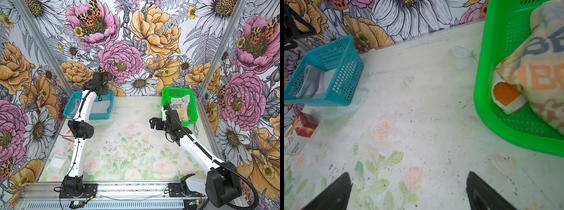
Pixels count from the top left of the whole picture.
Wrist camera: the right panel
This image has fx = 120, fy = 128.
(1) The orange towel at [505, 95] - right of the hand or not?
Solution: yes
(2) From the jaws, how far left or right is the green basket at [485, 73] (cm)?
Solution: right 12.3 centimetres
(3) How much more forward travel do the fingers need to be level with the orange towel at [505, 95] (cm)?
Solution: 15.2 centimetres
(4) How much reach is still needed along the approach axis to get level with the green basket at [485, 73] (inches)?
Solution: 5.0 inches
